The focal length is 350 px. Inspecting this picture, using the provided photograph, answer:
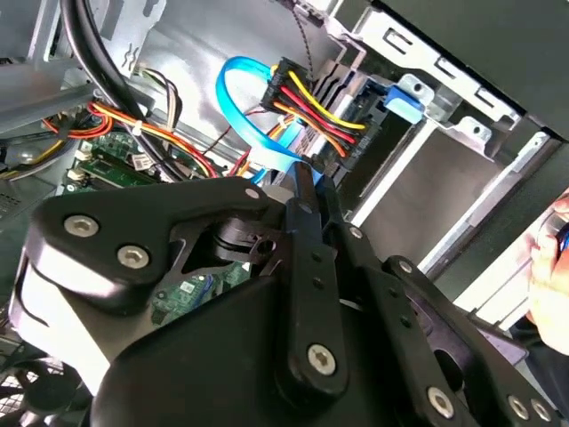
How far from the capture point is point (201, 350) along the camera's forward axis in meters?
0.07

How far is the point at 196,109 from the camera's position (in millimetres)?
309

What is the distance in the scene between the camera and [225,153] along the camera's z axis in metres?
0.33

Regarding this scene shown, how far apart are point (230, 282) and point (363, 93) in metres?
0.26

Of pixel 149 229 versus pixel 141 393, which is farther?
pixel 149 229

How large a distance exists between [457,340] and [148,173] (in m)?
0.28

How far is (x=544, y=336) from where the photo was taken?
403mm

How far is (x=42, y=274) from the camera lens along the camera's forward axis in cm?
6.8

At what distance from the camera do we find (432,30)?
0.424 ft

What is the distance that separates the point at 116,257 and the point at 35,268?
16mm

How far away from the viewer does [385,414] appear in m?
0.07

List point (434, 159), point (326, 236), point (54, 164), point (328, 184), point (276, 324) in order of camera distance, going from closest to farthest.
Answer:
1. point (276, 324)
2. point (326, 236)
3. point (328, 184)
4. point (434, 159)
5. point (54, 164)

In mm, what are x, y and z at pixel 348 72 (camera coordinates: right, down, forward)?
(37, -80, 202)

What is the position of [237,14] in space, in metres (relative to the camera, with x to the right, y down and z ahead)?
(-0.036, -0.156, 0.276)

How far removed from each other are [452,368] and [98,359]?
0.09m

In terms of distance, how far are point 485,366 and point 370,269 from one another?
0.04 m

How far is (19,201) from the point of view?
0.960ft

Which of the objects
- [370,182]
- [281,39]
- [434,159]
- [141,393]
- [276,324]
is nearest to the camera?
[141,393]

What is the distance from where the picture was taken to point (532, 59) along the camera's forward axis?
134mm

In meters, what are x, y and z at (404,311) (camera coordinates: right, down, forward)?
(0.030, 0.025, 0.087)

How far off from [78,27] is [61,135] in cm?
11.6

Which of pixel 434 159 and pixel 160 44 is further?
pixel 160 44

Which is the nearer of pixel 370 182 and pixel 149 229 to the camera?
pixel 149 229
